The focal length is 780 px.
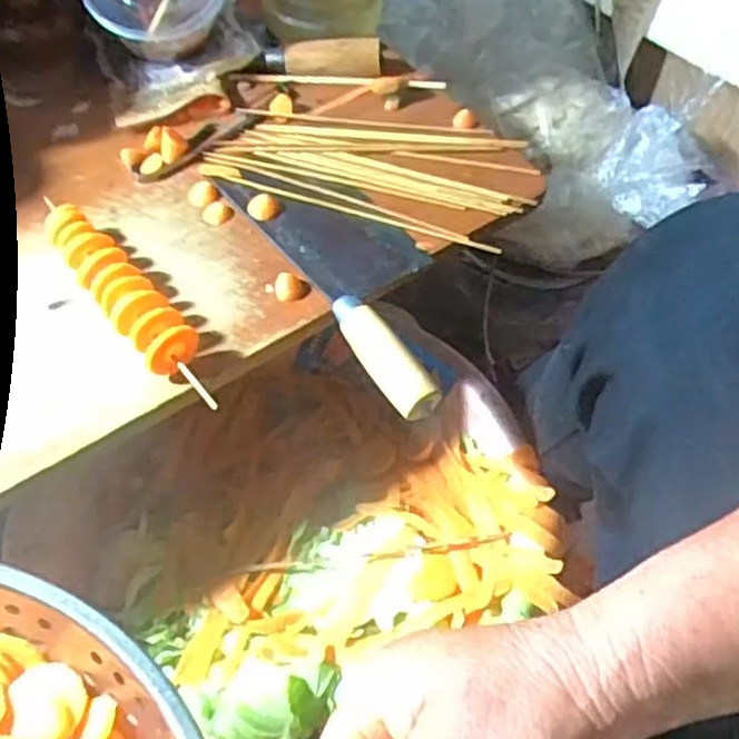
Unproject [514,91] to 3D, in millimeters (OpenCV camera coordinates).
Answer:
(160, -306, 860)

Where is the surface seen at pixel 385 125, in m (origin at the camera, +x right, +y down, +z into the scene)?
(0.014, -0.209, 0.669)

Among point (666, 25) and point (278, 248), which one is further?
point (666, 25)

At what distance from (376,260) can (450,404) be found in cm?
16.3

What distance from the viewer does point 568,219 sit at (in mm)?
792

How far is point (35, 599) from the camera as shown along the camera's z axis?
1.243 ft

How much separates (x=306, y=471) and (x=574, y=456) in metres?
0.242

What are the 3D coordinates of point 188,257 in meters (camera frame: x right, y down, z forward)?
(-0.133, -0.082, 0.574)

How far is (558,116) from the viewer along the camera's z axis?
846 mm

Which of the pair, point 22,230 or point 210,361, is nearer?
point 210,361

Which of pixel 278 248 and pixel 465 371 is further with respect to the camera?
pixel 465 371

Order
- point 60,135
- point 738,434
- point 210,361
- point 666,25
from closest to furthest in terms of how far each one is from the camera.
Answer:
point 738,434, point 210,361, point 60,135, point 666,25

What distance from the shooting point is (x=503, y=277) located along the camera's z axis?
0.822 m

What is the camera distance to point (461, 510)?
24.00 inches

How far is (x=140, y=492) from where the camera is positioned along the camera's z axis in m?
0.677

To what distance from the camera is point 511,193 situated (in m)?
0.633

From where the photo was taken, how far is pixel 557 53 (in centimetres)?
91.1

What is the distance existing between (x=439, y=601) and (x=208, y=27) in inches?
19.63

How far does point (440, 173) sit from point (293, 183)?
12.2 centimetres

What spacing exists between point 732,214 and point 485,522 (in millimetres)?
308

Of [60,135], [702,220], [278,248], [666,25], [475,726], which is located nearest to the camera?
[475,726]

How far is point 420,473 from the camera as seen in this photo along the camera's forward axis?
655mm

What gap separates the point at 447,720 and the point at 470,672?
1.7 cm
